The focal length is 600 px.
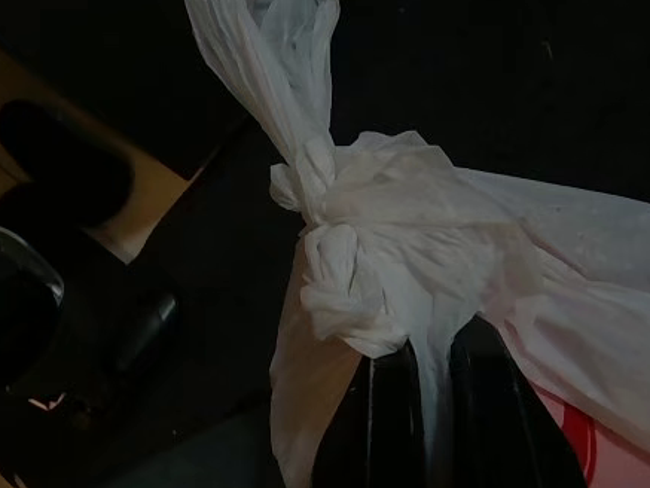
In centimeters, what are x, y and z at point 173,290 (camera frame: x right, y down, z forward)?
(-19.5, 6.0, 80.0)

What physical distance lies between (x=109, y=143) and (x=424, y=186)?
0.810 m

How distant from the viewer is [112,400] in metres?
0.756

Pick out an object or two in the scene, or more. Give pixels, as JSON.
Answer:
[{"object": "tied white plastic bag", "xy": [552, 284]}]

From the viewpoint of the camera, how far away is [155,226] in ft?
2.700

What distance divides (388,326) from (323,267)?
0.015 m

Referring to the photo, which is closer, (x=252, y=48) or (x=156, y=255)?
(x=252, y=48)

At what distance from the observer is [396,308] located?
0.090 m

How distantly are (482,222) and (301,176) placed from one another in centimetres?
3.5

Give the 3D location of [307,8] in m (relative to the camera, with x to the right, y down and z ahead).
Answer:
(-0.004, -0.052, 0.133)

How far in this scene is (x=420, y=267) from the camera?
3.92 inches

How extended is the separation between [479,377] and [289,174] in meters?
0.056

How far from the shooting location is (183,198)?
2.716ft

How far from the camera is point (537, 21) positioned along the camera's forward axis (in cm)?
79.4

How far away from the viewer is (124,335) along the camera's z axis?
782mm

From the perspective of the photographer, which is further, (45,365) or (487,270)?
(45,365)

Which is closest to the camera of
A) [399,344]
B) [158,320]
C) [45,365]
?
[399,344]

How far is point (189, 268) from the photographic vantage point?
80.4cm
